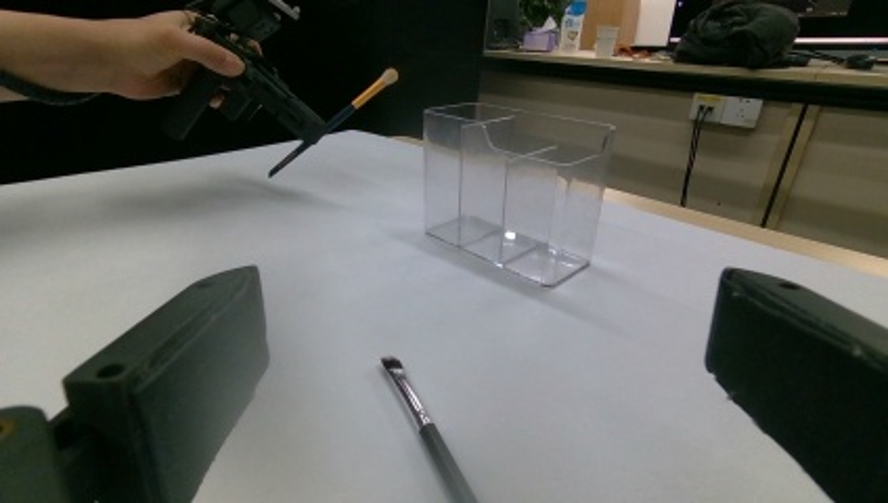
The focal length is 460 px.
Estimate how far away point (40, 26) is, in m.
0.342
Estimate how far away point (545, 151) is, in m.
0.328
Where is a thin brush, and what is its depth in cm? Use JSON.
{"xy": [426, 426], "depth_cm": 19.1}
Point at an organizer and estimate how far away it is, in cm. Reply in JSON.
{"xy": [518, 189], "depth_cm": 29.3}
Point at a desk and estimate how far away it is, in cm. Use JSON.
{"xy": [631, 357], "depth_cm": 24.2}
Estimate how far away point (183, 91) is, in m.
0.411
